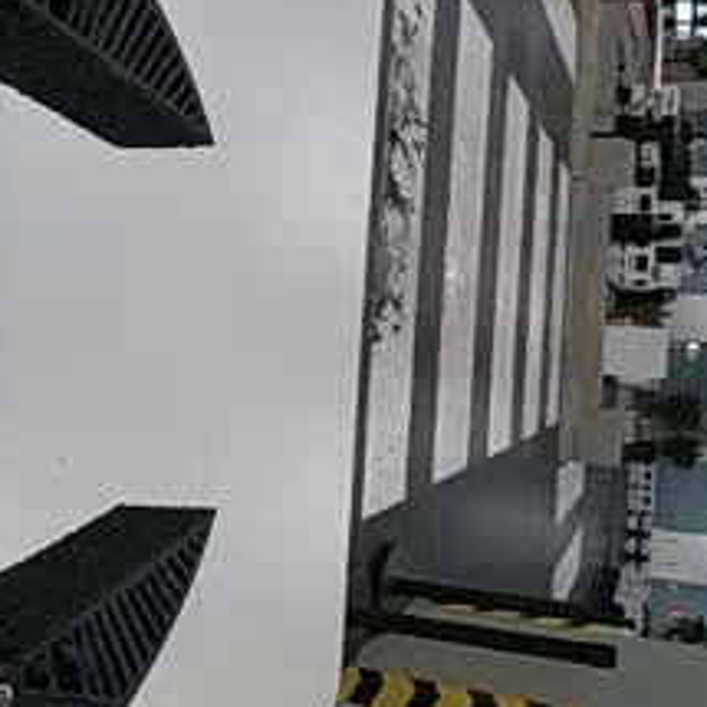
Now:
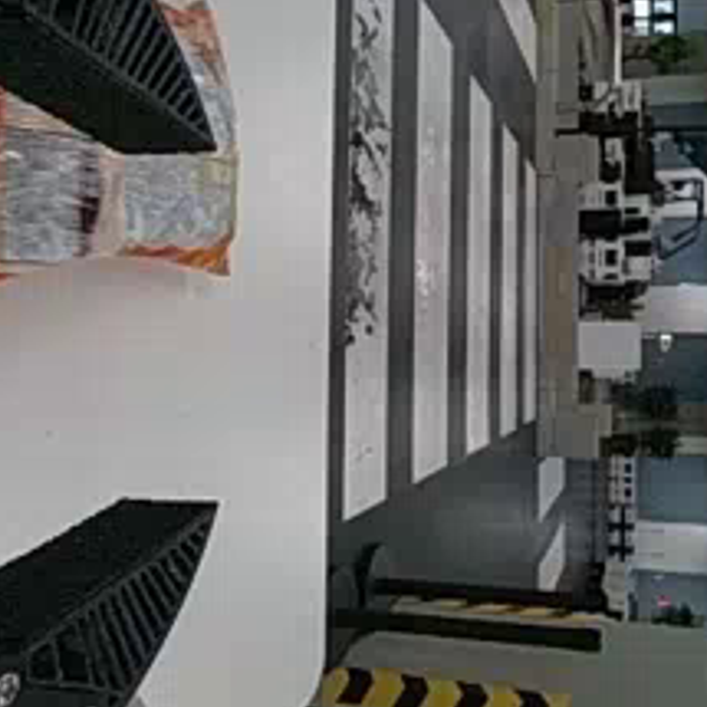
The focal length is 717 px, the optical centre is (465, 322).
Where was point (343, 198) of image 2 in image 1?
[378, 195]
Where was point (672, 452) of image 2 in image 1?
[693, 461]
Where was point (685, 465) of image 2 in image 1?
[706, 475]
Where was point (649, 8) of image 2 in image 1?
[692, 11]
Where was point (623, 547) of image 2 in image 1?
[638, 555]
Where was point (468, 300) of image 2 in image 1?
[496, 302]
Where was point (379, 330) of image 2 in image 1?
[406, 329]
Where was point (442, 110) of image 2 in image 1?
[479, 108]
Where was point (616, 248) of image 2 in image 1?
[647, 253]
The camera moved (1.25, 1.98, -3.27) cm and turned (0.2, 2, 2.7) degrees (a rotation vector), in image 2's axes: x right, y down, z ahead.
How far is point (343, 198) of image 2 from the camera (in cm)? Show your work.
Match in image 1: (378, 195)
Lens distortion: small
Corrected for the turn = (378, 195) rotated by (-0.2, -2, -2.7) degrees = (347, 202)
Parallax in x = 347 − 343 = 4 px, too small to triangulate
Estimated depth ≈ 249.7 cm
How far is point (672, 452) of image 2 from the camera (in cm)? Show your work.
Match in image 1: (693, 461)
Lens distortion: small
Corrected for the turn = (693, 461) rotated by (-0.2, -2, -2.7) degrees = (672, 452)
Parallax in x = 672 − 672 = 0 px, too small to triangulate
Estimated depth ≈ 1291.9 cm
